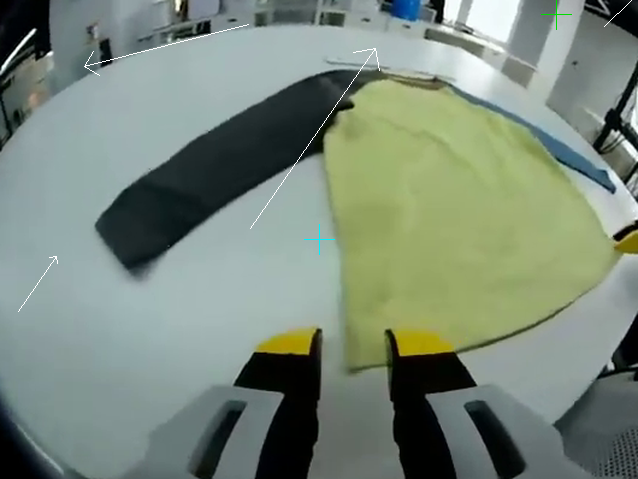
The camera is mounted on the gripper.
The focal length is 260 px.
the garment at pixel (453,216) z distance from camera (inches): 7
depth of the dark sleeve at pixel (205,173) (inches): 8
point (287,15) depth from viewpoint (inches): 59
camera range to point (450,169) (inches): 8
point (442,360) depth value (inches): 3
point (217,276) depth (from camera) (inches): 6
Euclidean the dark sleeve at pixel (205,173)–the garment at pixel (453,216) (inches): 8
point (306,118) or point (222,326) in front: point (222,326)
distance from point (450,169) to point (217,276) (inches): 9
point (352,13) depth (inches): 61
